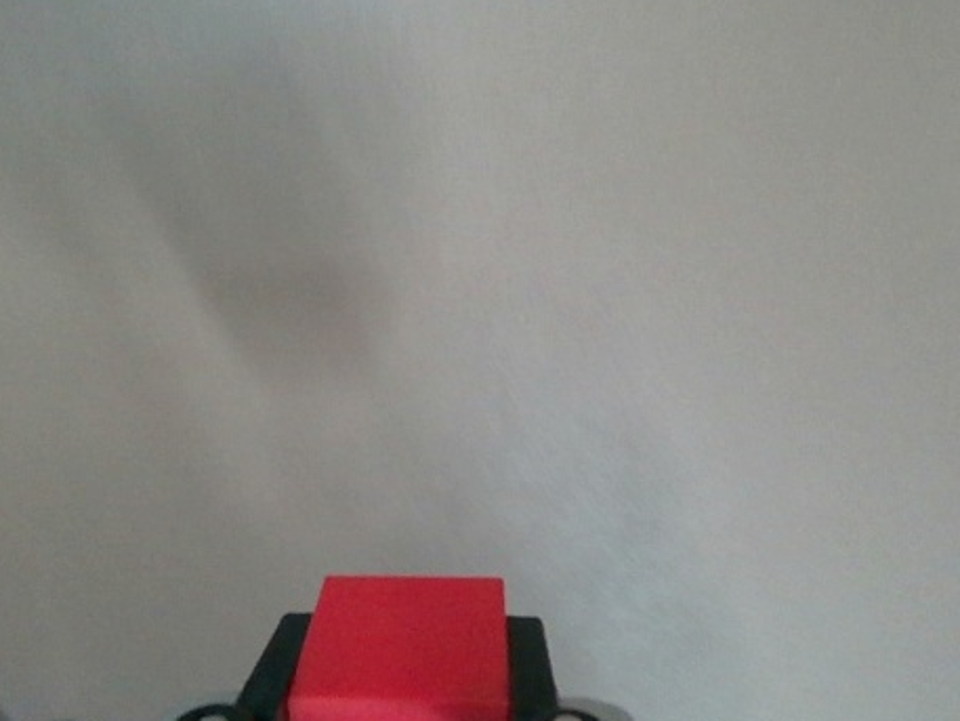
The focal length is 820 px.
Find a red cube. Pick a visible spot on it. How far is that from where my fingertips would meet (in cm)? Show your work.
Where the fingertips would meet: at (411, 697), depth ≈ 16.4 cm
Red cube: at (398, 705), depth ≈ 12.0 cm
Ahead = object depth − fingertip depth = 12.0 − 16.4 = -4.4 cm
Right of the fingertips ≈ 0.1 cm
Down from the fingertips ≈ -1.6 cm
Straight-line distance = √(ahead² + right² + down²) = √((-4.4)² + 0.1² + (-1.6)²) = 4.7 cm
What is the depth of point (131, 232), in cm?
23.3
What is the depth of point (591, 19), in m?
0.223
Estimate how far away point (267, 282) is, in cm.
23.8
